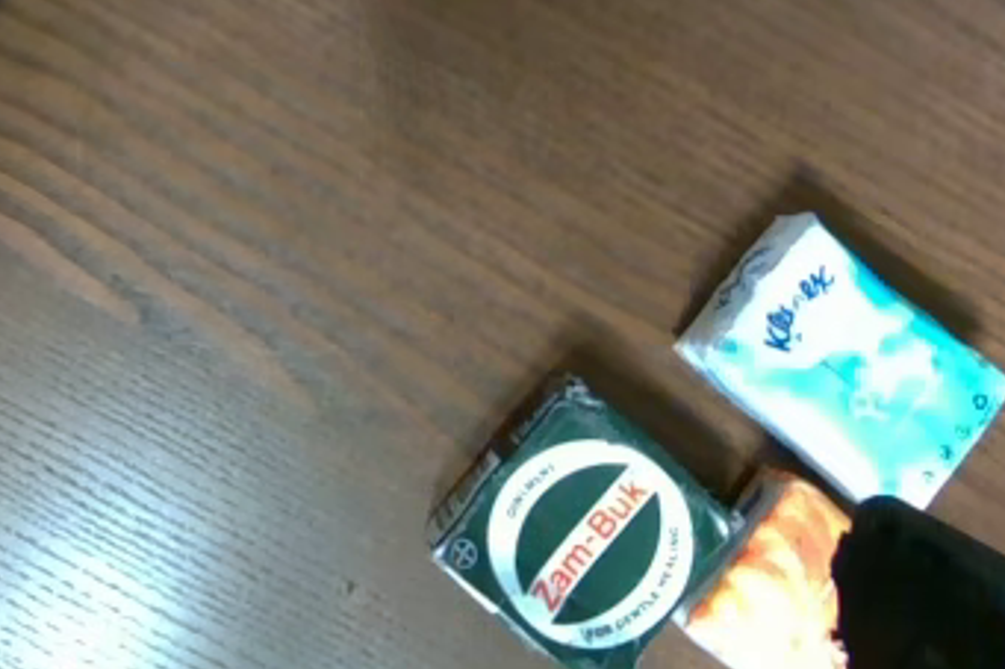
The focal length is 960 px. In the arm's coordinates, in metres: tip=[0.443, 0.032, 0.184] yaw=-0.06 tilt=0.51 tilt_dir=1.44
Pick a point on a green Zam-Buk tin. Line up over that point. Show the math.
Green Zam-Buk tin: at (579, 529)
Where the gripper would land: (334, 363)
Gap right in the picture ≈ 0.068 m
Gap up in the picture ≈ -0.042 m
Picture right, in the arm's axes = (cos(yaw), sin(yaw)) = (cos(-0.06), sin(-0.06)) = (0.998, -0.060)
Picture up, in the arm's axes = (-sin(yaw), cos(yaw)) = (0.060, 0.998)
Move = gap right × picture right + gap up × picture up = 0.068 × (0.998, -0.060) + (-0.042) × (0.060, 0.998) = (0.065, -0.046) m
New position = tip + move = (0.443, 0.032) + (0.065, -0.046) = (0.508, -0.014) m
Distance to move = √(0.065² + (-0.046)²) = 0.080 m
Lined up before the move (within 0.02 m)? 0.080 ≥ 0.02, so no
